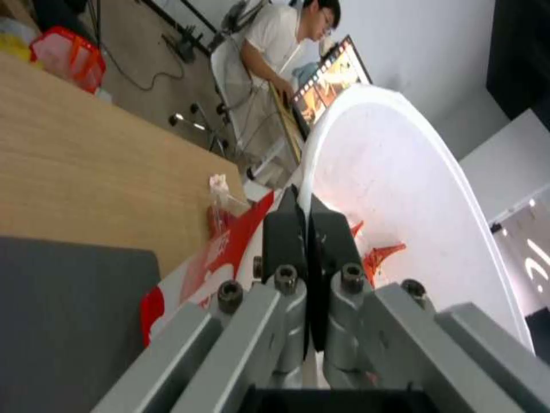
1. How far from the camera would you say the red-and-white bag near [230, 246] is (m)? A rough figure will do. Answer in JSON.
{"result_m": 0.31}
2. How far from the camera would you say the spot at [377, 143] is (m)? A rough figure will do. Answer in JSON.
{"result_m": 0.20}
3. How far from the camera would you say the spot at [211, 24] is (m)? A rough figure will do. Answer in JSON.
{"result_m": 3.05}
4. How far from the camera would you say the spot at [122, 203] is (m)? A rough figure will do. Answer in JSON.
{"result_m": 0.52}
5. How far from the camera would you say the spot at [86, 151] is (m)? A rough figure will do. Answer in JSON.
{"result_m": 0.50}
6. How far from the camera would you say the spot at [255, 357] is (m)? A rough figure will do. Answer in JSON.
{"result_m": 0.07}
